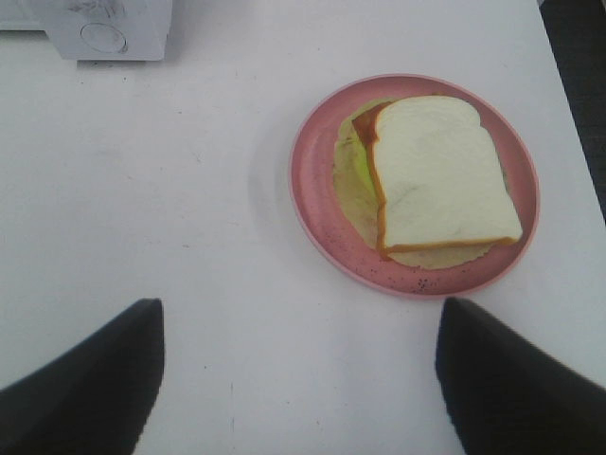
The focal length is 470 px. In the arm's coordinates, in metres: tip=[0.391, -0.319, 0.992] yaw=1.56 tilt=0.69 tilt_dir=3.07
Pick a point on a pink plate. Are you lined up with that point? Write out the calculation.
Pink plate: at (329, 229)
Where the gripper would land, going straight down: (277, 355)
Offset right in the picture ≈ 0.042 m
Offset up in the picture ≈ 0.101 m
Picture right, in the arm's axes = (cos(yaw), sin(yaw)) = (cos(1.56), sin(1.56)) = (0.011, 1.000)
Picture up, in the arm's axes = (-sin(yaw), cos(yaw)) = (-1.000, 0.011)
Move = offset right × picture right + offset up × picture up = 0.042 × (0.011, 1.000) + 0.101 × (-1.000, 0.011) = (-0.101, 0.043) m
New position = tip + move = (0.391, -0.319) + (-0.101, 0.043) = (0.290, -0.276) m
Length of the move = √((-0.101)² + 0.043²) = 0.110 m
Lined up (within 0.02 m)? 0.110 ≥ 0.02, so no
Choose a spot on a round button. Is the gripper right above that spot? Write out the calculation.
Round button: at (101, 37)
Where the gripper would land, going straight down: (277, 355)
Offset right in the picture ≈ -0.154 m
Offset up in the picture ≈ 0.260 m
Picture right, in the arm's axes = (cos(yaw), sin(yaw)) = (cos(1.56), sin(1.56)) = (0.011, 1.000)
Picture up, in the arm's axes = (-sin(yaw), cos(yaw)) = (-1.000, 0.011)
Move = offset right × picture right + offset up × picture up = -0.154 × (0.011, 1.000) + 0.260 × (-1.000, 0.011) = (-0.262, -0.151) m
New position = tip + move = (0.391, -0.319) + (-0.262, -0.151) = (0.129, -0.470) m
Length of the move = √((-0.262)² + (-0.151)²) = 0.302 m
Lined up (within 0.02 m)? 0.302 ≥ 0.02, so no
